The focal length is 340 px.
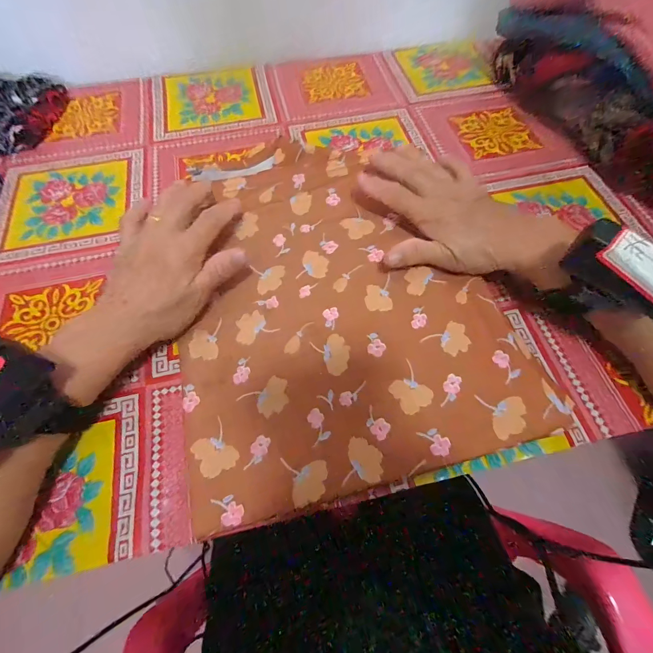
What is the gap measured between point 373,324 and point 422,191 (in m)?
0.129

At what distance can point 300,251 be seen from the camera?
1.038ft

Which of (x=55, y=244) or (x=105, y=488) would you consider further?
(x=55, y=244)

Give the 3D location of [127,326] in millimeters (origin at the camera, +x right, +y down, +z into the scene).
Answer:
(-140, 0, 237)

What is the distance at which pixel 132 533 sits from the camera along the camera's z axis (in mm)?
224

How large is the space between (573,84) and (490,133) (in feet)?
0.274

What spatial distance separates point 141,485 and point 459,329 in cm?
26.2

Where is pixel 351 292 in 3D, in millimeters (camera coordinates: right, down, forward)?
(22, -30, 295)

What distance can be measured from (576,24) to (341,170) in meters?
0.268

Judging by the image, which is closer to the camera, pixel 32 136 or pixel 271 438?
pixel 271 438

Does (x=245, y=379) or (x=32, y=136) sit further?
(x=32, y=136)

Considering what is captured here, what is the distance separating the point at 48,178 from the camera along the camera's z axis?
36.6cm

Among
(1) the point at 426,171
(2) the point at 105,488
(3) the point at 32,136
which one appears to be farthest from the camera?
(3) the point at 32,136

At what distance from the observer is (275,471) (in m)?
0.233

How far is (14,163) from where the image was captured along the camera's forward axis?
0.378 metres

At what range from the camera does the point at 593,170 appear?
35.7cm

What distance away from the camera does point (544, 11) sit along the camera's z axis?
13.95 inches

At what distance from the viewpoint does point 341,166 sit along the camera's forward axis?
35.8 cm

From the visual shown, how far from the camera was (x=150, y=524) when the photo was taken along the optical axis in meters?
0.226

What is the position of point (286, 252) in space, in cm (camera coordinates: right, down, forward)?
(-3.8, -6.9, 31.5)

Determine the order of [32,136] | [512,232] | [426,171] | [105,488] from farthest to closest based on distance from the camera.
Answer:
[32,136]
[426,171]
[512,232]
[105,488]

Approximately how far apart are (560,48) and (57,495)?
0.608 metres

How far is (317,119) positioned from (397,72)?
0.470ft
